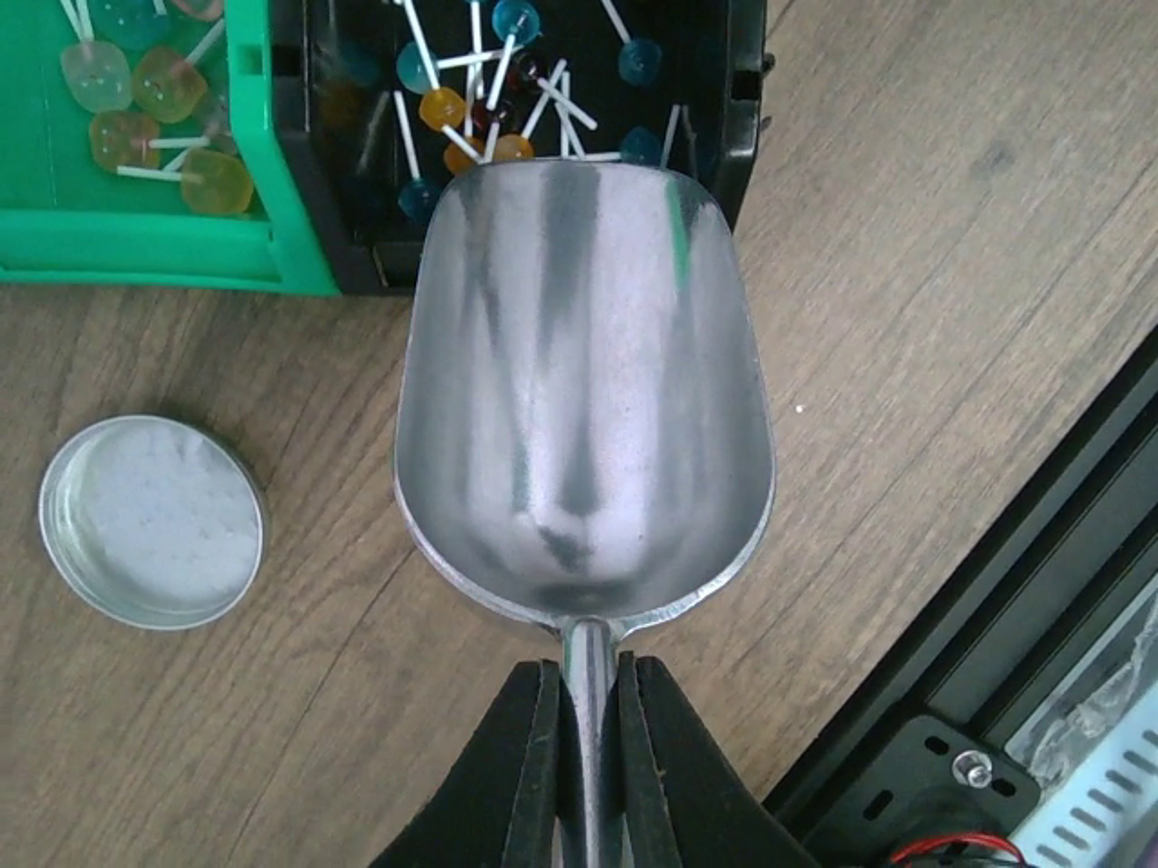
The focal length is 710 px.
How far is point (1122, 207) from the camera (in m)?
0.251
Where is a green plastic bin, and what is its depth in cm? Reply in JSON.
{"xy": [78, 225], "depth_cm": 21.2}
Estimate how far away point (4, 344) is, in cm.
26.5
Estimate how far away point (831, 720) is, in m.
0.296
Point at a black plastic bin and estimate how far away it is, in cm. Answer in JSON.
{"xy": [335, 46], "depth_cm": 18.6}
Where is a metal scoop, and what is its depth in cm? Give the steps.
Position in the image: (585, 469)
Edges: (404, 514), (768, 514)
Size in the image = 768 − 404 = 364 px
Physical size ≈ 5.3 cm
Depth = focal length × physical size ÷ size in the image = 710 × 5.3 ÷ 364 = 10.3 cm
